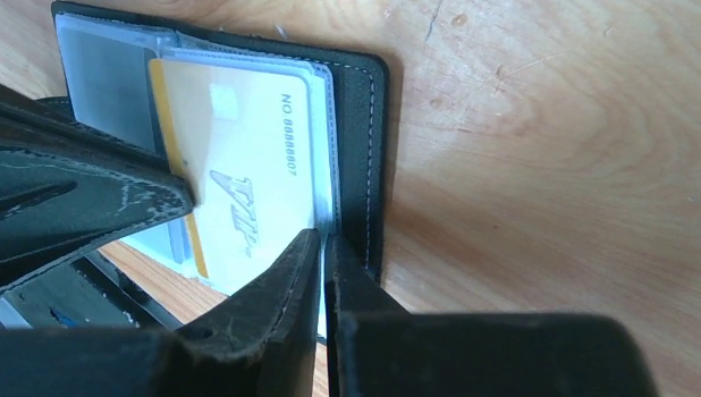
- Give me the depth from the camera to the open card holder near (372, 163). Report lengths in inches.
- Depth: 5.0in.
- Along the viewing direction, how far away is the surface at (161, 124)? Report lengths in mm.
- Looks like 163mm.
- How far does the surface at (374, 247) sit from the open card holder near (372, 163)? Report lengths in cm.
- About 2.6cm, straight-line.
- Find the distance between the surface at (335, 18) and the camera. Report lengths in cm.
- It's roughly 12.4cm from the lens.
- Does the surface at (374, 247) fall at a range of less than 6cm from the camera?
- no
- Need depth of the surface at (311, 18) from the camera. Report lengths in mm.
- 128mm from the camera.
